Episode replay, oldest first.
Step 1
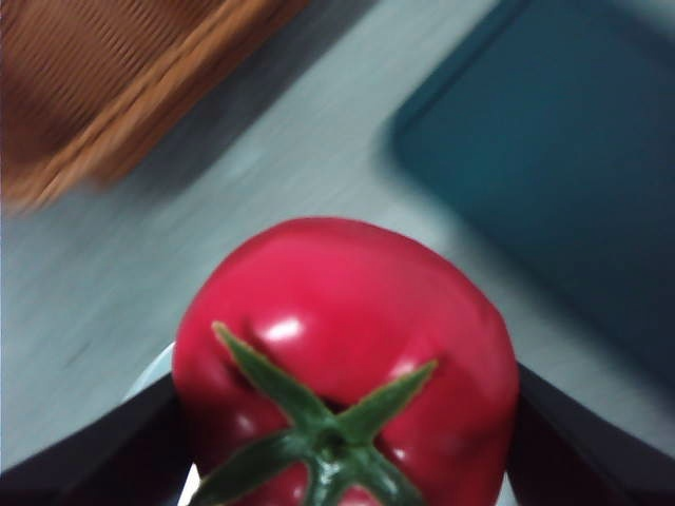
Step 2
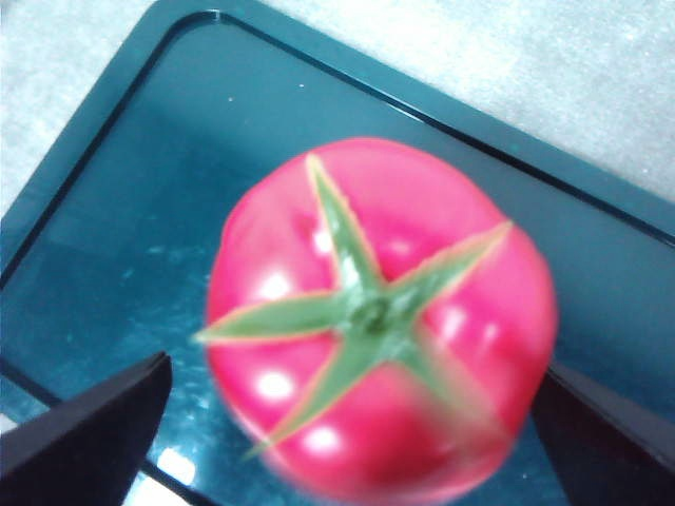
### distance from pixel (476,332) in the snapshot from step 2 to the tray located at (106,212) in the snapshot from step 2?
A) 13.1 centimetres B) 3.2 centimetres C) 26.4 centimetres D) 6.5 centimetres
A

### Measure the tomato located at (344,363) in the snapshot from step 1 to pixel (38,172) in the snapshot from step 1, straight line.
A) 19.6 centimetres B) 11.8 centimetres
A

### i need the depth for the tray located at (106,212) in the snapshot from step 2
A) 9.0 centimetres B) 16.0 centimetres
B

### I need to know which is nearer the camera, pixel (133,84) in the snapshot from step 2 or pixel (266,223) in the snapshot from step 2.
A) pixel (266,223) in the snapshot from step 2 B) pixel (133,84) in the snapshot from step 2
A

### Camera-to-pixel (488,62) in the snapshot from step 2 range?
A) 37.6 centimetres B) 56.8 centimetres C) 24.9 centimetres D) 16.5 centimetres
D

